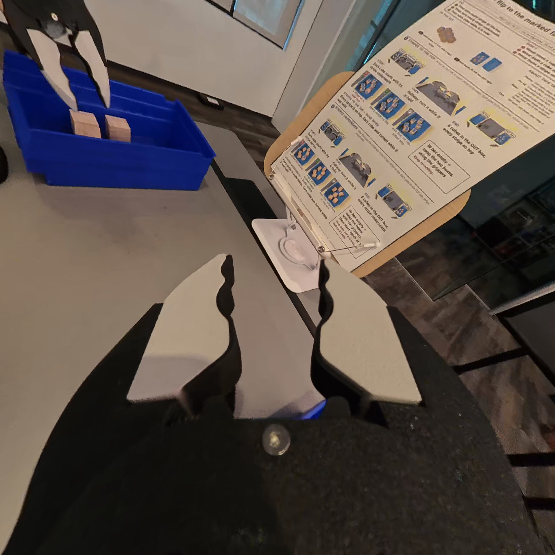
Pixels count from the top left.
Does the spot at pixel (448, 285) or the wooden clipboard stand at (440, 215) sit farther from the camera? The spot at pixel (448, 285).
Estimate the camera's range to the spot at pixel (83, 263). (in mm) Approx. 344mm.
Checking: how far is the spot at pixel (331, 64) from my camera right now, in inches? Approx. 112in.
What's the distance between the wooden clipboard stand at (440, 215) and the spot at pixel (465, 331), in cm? Approx. 280cm.
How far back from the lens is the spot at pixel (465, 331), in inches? Approx. 96in.
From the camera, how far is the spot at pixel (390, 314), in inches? Approx. 3in.
